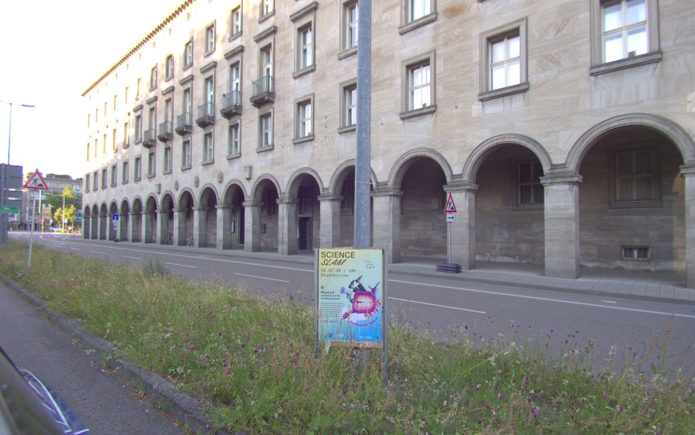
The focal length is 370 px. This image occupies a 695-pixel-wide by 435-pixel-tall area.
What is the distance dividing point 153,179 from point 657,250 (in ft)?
121

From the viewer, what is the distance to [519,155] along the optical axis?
16.5m

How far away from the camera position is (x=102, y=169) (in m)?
45.4

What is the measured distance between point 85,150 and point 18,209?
3524 cm

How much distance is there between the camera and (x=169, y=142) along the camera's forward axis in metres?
32.8

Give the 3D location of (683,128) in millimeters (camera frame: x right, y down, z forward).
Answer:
(9418, -2427, 10424)

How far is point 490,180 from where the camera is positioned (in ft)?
56.8

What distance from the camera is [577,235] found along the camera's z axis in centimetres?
1211

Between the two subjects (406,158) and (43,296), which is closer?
(43,296)

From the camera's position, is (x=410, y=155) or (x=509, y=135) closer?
(x=509, y=135)

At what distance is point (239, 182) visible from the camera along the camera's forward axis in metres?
25.1

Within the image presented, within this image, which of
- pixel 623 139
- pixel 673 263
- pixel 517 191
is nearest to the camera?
pixel 673 263

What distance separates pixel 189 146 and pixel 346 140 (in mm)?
17243

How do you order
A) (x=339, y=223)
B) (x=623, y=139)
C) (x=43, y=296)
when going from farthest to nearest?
(x=339, y=223)
(x=623, y=139)
(x=43, y=296)

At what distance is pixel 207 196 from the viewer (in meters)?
29.0

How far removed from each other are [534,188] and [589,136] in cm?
471

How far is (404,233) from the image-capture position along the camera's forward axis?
2032 centimetres

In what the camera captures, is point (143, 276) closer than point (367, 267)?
Yes

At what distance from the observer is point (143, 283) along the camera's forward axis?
26.8 ft

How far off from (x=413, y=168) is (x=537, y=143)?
7.79 m

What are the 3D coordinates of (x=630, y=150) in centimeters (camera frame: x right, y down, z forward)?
(1077, -248, 1410)

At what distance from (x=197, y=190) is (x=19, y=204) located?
10841mm

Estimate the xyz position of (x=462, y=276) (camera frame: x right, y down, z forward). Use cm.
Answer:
(404, 202, 1297)
